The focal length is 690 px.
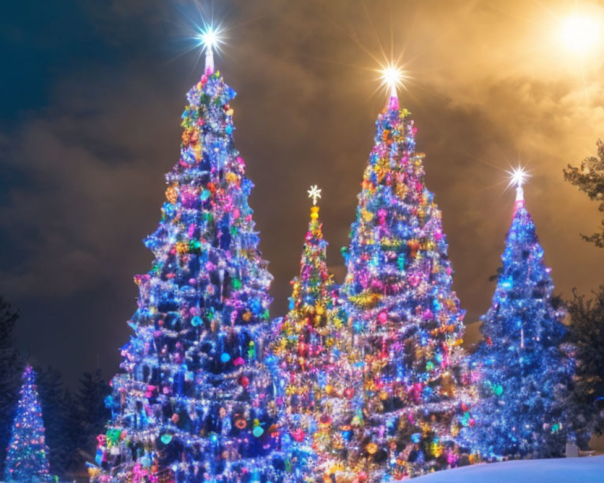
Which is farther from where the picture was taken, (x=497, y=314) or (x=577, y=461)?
(x=497, y=314)

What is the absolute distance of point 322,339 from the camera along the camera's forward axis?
31328mm

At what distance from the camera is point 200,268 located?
1892cm

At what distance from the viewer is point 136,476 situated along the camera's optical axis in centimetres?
1769

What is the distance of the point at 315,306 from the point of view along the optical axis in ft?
103

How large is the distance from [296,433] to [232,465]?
5.54 metres

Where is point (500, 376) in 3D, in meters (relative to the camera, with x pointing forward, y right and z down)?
(21.86, 6.32, 4.30)

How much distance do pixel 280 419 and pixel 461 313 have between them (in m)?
7.15

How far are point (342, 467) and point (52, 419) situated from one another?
108ft

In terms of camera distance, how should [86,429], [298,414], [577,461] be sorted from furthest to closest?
[86,429]
[298,414]
[577,461]

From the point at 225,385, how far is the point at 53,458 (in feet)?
106

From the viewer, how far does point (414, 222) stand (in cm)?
2195

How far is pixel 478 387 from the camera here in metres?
22.0

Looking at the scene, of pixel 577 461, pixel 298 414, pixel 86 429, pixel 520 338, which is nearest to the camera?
pixel 577 461

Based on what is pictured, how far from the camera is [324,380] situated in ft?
83.6

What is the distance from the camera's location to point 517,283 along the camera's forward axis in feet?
73.4

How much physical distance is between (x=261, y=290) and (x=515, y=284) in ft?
28.5

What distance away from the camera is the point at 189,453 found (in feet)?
58.6

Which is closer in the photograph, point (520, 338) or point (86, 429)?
point (520, 338)

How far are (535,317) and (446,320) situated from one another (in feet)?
9.65

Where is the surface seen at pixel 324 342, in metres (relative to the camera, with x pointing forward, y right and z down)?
(31.39, 1.01, 4.60)

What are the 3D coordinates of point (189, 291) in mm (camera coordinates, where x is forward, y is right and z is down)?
(18609, -3041, 1352)
